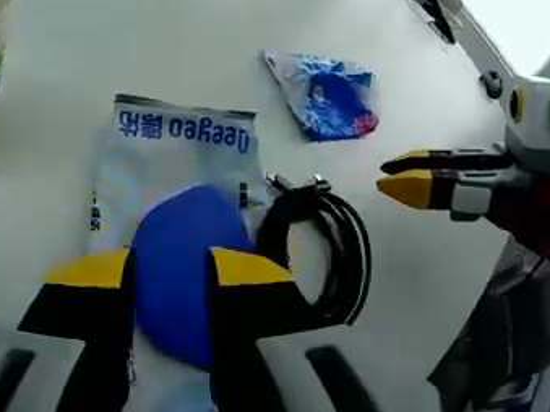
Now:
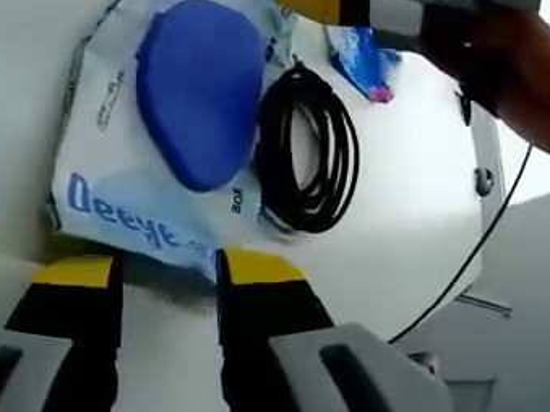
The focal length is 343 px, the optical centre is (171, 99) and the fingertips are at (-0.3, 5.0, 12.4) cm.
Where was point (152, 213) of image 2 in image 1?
out of view
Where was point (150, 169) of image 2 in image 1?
[182, 382]
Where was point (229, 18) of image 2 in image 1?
[192, 200]
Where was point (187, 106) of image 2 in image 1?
[190, 316]
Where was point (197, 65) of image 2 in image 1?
[183, 275]
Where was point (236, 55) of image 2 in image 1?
[213, 231]
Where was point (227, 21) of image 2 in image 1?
[192, 205]
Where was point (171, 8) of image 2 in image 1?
[136, 235]
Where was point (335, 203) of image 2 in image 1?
[356, 287]
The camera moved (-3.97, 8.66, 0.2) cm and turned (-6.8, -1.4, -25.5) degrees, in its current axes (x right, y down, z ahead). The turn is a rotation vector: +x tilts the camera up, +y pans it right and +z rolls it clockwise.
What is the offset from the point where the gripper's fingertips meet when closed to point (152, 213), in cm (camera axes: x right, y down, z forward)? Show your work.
Match in image 1: out of view, so can't triangulate
Depth by eye ≈ 13.2 cm
Right of the camera ≈ -0.8 cm
Down from the camera ≈ 4.6 cm
From the fingertips = (right, down, depth) - fingertips = (-0.8, 4.6, 13.2) - (-0.3, 5.0, 12.4) = (-0.5, -0.4, 0.8) cm
Between the fingers? maybe
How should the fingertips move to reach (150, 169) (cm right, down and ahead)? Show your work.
Match in image 1: (182, 382)
Lens distortion: too large to triangulate
Depth by eye ≈ 14.3 cm
Right of the camera = (x - centre x) × depth / focal length = (150 - 171) × 14.3 / 343 = -0.9 cm
Down from the camera = (y - centre y) × depth / focal length = (169 - 99) × 14.3 / 343 = 2.9 cm
From the fingertips = (right, down, depth) - fingertips = (-0.9, 2.9, 14.3) - (-0.3, 5.0, 12.4) = (-0.6, -2.1, 1.9) cm
Between the fingers? no
